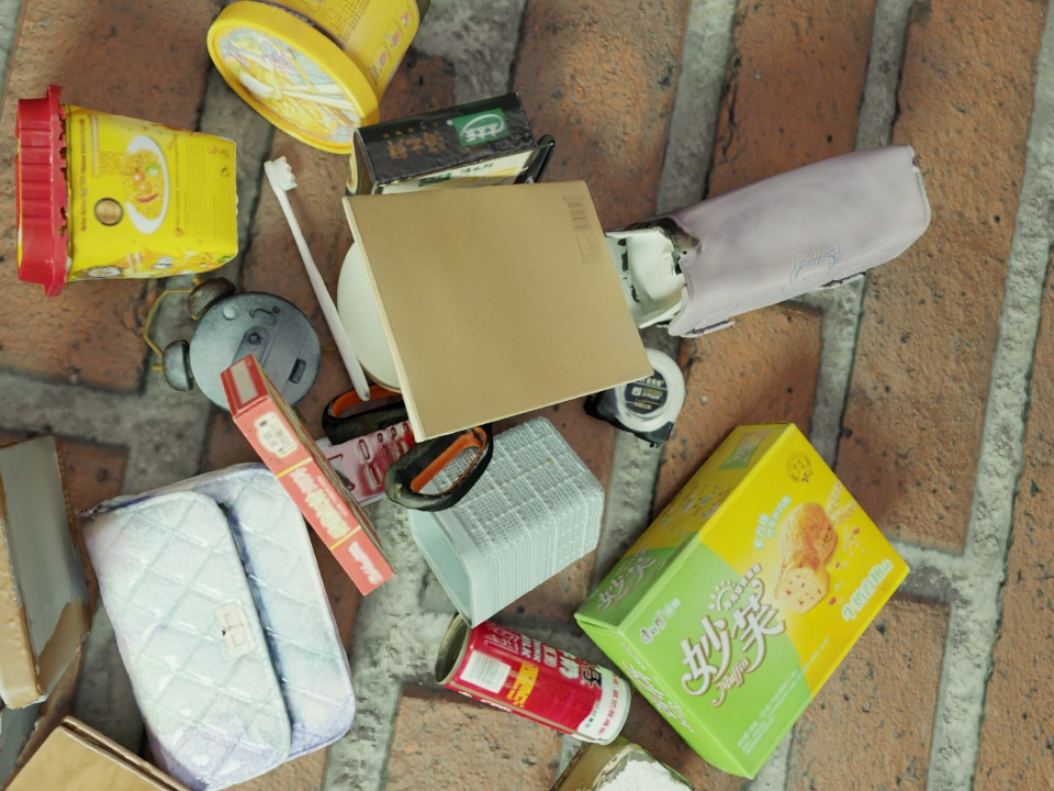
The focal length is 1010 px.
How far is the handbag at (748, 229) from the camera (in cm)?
72.4
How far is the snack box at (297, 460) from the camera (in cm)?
63.0
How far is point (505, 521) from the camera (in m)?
0.640
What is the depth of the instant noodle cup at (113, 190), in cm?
63.1
